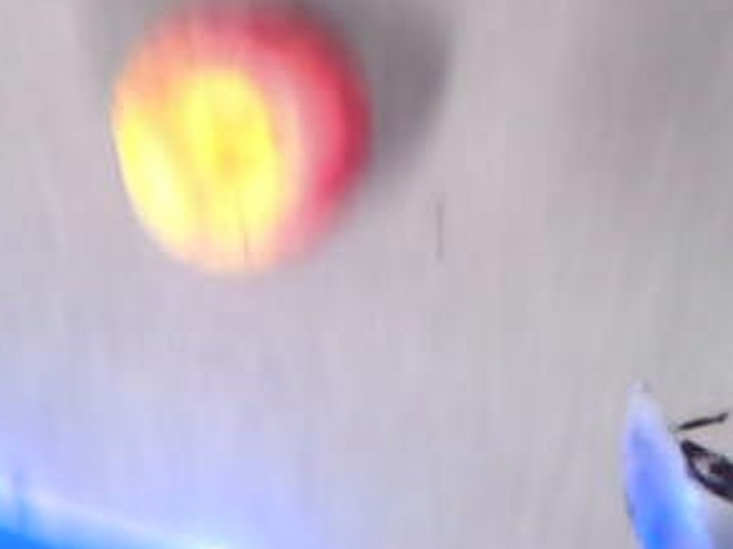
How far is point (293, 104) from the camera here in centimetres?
29.2

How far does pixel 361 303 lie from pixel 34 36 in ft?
0.459

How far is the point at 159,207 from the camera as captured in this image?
0.300 meters

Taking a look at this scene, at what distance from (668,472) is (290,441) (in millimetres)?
246

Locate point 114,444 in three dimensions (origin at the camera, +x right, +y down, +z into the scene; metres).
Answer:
(-0.082, 0.056, 0.367)

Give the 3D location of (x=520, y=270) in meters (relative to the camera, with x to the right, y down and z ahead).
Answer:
(0.046, -0.001, 0.353)

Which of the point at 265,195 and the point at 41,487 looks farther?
the point at 41,487

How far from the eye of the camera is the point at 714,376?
13.73 inches

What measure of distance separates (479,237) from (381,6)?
0.257 ft

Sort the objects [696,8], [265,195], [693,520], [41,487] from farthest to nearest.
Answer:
[41,487] → [696,8] → [265,195] → [693,520]

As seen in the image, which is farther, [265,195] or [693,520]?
[265,195]

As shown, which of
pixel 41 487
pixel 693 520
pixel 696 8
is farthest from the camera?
pixel 41 487

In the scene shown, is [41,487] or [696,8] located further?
[41,487]

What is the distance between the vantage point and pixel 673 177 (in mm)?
348

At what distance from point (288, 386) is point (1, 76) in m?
0.140

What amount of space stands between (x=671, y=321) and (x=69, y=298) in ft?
0.617

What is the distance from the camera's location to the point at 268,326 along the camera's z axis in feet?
1.184

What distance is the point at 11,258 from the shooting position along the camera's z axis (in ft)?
1.208

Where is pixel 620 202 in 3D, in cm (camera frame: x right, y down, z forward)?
(7.5, -2.2, 35.0)

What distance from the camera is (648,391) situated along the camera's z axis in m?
0.351

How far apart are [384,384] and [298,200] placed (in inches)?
3.38

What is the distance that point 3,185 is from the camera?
368mm

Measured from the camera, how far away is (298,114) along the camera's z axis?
0.960 ft
